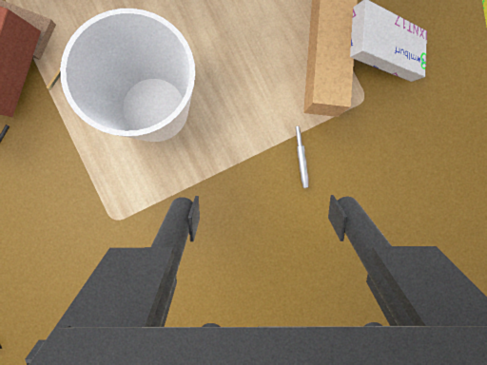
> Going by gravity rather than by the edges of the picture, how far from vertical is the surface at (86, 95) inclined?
9 degrees
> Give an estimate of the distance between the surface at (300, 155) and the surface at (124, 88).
0.15 metres
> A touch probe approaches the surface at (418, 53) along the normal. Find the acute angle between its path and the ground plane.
67 degrees
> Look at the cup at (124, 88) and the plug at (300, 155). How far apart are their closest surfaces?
0.09 metres
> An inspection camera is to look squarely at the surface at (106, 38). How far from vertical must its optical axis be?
80 degrees
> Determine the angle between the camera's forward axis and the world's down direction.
6 degrees
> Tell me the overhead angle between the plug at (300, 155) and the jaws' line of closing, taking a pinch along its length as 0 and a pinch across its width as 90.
83 degrees
